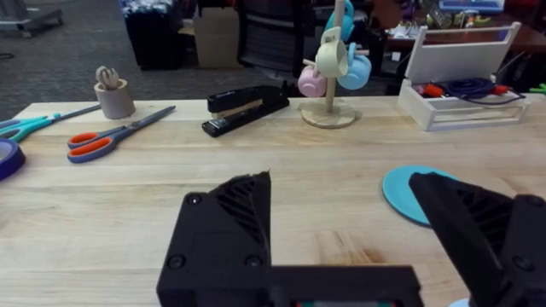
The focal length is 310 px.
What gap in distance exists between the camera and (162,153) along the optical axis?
507 millimetres

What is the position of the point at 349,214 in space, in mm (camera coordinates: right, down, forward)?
(100, 73, 395)

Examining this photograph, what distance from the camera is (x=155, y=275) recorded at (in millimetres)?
329

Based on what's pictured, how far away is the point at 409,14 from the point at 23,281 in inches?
66.00

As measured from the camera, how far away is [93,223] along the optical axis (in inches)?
15.26

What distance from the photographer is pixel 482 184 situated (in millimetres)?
436

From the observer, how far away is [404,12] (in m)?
1.47

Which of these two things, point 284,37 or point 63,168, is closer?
point 63,168

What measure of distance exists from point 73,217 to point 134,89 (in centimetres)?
258.4

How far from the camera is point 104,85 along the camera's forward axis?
1.873ft

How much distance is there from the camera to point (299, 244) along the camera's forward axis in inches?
14.10

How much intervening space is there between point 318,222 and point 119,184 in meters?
0.29

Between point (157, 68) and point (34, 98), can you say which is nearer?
point (34, 98)

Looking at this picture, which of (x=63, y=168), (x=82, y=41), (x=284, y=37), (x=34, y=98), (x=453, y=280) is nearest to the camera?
(x=453, y=280)

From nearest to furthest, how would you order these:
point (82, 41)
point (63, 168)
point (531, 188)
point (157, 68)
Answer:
point (531, 188) < point (63, 168) < point (157, 68) < point (82, 41)

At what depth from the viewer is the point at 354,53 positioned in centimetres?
50.5

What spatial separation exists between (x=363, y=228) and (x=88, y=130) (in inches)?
19.89

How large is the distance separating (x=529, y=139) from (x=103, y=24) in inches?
207.84

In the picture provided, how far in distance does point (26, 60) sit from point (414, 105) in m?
4.10

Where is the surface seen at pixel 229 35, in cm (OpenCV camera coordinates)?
(-37.7, -112.7, 288.8)

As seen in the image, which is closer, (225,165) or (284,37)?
(225,165)

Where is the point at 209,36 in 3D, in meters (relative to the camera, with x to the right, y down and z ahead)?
(-0.570, -1.123, 2.899)

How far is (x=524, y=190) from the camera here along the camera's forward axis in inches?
16.74
